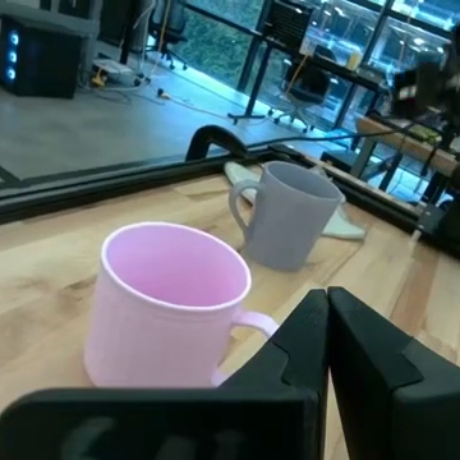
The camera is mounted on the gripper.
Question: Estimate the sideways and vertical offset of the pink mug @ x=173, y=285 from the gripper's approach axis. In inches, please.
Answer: 3.4 left, 2.8 down

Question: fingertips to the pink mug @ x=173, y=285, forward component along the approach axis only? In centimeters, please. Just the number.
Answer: 15.3

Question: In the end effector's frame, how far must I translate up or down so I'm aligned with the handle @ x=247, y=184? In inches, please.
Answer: 1.7 down

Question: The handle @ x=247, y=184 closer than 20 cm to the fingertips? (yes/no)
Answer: No

